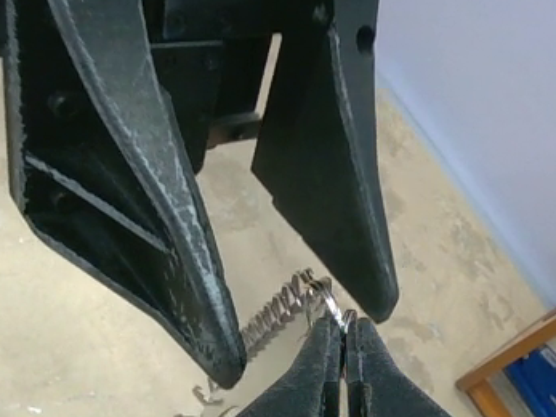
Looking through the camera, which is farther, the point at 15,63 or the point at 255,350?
the point at 255,350

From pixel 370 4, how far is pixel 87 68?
3.35 inches

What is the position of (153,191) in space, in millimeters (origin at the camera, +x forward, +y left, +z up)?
(145, 27, 3)

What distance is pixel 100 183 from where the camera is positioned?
16.7 centimetres

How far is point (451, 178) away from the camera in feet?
2.233

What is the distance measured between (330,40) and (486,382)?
41.9 cm

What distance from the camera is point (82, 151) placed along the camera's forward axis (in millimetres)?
172

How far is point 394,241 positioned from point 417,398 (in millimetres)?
522

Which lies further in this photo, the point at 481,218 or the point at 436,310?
the point at 481,218

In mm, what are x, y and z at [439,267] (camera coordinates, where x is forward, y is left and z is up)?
(605, -159, -57)

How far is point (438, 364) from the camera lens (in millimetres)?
540

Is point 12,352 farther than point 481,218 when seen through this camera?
No

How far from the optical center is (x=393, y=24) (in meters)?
0.726

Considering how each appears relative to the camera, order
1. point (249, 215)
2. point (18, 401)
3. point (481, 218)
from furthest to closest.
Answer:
point (481, 218), point (249, 215), point (18, 401)

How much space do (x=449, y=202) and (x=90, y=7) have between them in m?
0.570

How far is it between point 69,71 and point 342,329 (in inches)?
3.53

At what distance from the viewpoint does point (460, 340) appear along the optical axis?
0.563 m

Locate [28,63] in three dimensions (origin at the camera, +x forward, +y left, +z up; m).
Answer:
(0.152, 0.056, 0.032)

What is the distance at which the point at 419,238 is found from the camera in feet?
2.024

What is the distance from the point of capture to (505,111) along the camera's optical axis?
0.639 meters

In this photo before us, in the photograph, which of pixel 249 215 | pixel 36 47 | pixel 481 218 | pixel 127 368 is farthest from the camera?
pixel 481 218

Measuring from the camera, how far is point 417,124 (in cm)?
71.4

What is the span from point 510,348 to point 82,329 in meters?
0.318
